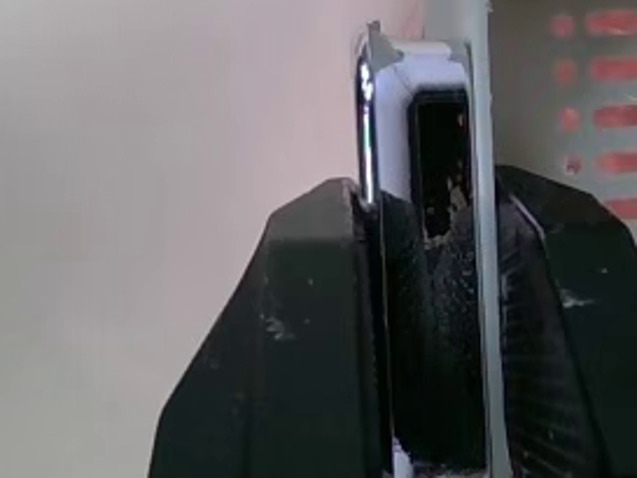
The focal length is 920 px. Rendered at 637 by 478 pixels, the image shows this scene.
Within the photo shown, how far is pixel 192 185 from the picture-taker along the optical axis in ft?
0.746

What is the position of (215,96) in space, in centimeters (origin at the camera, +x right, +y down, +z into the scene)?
(-2.6, -3.6, 22.6)

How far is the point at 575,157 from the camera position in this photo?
148 millimetres

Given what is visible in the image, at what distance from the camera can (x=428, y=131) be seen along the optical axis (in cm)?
8.2

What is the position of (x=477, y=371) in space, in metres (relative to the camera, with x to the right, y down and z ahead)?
(0.014, 0.011, 0.081)

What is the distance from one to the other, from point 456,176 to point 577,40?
76mm

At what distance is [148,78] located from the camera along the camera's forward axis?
22.4cm

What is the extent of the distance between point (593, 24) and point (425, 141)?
3.07 inches

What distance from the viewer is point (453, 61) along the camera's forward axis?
3.26 inches

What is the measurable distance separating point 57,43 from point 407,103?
16.3cm

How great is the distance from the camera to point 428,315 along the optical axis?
0.081 metres

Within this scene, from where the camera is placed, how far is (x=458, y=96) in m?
0.082

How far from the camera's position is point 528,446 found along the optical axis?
0.074m

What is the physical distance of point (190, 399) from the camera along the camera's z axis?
0.218 ft

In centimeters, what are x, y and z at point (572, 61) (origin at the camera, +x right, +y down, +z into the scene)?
(4.2, -2.9, 14.6)

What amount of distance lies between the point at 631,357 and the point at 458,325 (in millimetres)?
19

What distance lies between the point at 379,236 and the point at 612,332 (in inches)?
0.90
